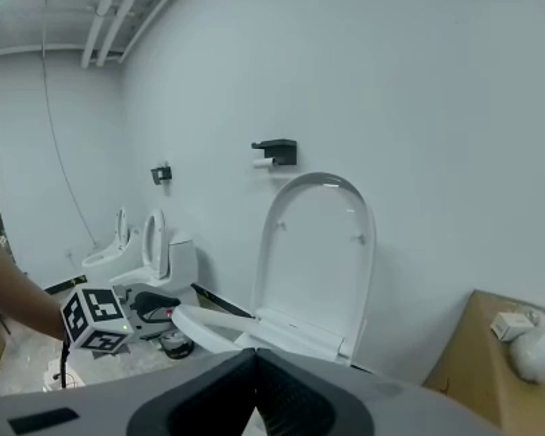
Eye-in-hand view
the surface at (161,226) z distance from camera (cm): 117.6
the surface at (227,121) distance from viewpoint (cm): 109.4
closest between the surface at (167,162) and the surface at (304,311): surface at (304,311)
straight-line distance the surface at (161,226) to the surface at (167,162) (cm): 70.3
deeper object, the surface at (164,341) vs the surface at (151,323): surface at (164,341)
